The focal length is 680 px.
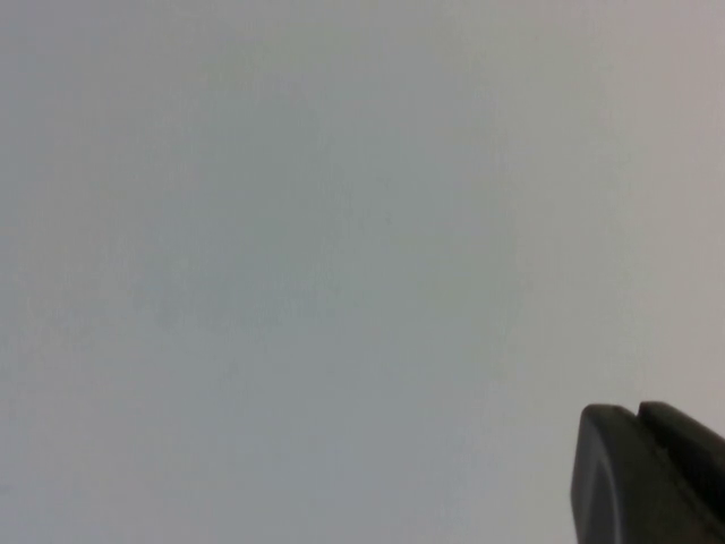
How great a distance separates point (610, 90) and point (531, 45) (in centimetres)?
4.5

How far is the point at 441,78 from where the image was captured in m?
0.34

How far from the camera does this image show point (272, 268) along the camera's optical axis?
1.166 feet

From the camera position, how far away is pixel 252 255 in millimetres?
354

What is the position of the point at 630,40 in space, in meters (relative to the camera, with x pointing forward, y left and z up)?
(0.338, -0.133, 0.118)

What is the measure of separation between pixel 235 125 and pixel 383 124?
0.07 m

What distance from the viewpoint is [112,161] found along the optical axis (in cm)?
34.8

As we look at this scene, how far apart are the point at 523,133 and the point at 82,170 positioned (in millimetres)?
224

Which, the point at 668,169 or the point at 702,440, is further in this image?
the point at 668,169

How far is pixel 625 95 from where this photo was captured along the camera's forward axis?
343 mm

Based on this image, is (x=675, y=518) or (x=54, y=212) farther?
(x=54, y=212)

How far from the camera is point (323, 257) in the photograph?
1.163ft

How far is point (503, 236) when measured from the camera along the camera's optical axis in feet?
1.16

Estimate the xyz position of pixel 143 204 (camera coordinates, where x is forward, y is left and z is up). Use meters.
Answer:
(0.351, 0.110, 0.039)

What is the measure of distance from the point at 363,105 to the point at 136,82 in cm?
11.3

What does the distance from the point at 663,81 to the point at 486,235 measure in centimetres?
11.4

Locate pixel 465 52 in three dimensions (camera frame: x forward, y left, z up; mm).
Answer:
(339, -53, 113)

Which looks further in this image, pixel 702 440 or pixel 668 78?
pixel 668 78

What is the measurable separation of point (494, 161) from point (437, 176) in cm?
2.9

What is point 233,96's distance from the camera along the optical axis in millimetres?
342

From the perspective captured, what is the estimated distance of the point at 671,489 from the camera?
8.3 centimetres
